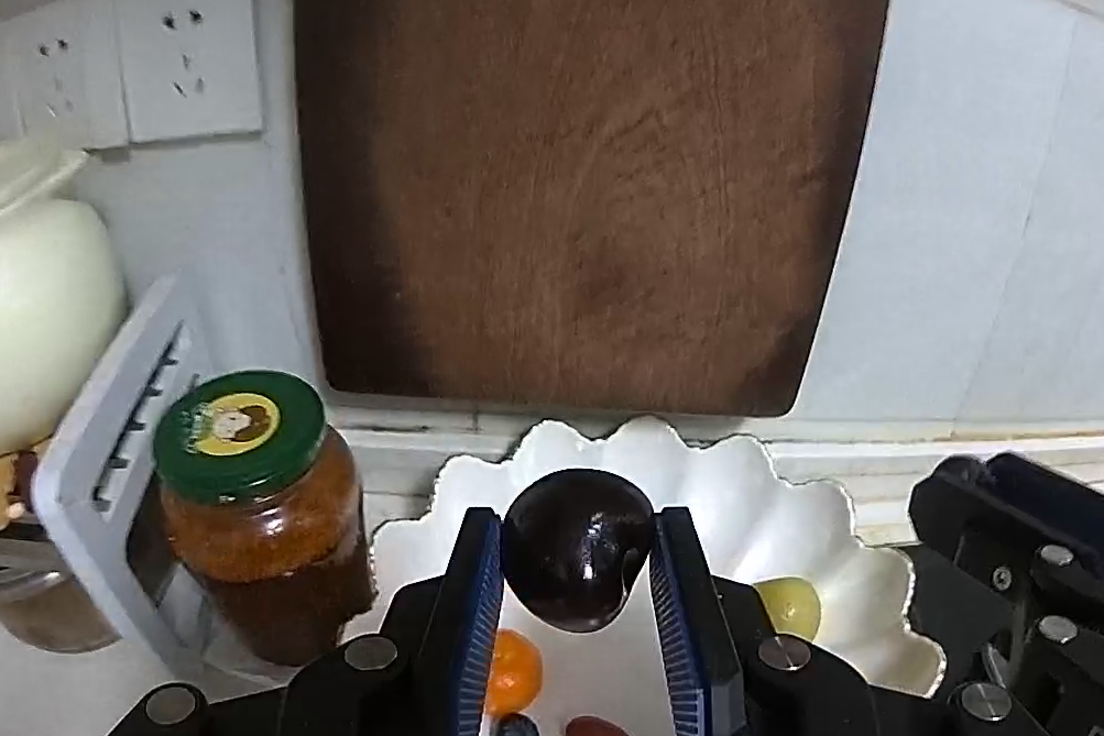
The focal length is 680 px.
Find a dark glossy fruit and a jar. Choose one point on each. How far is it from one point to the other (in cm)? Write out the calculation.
Dark glossy fruit: pixel (580, 531), depth ≈ 11.2 cm
Jar: pixel (262, 492), depth ≈ 25.1 cm
Offset across the image ≈ 13.1 cm
Depth offset = 25.1 - 11.2 = 13.9 cm
Distance = √(offset across the image² + depth offset²) = √(13.1² + 13.9²) = 19.1 cm
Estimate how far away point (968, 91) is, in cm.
30.1
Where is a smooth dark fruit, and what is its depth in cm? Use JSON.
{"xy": [592, 735], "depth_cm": 28.5}
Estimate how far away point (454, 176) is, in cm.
30.1
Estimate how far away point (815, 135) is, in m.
0.289
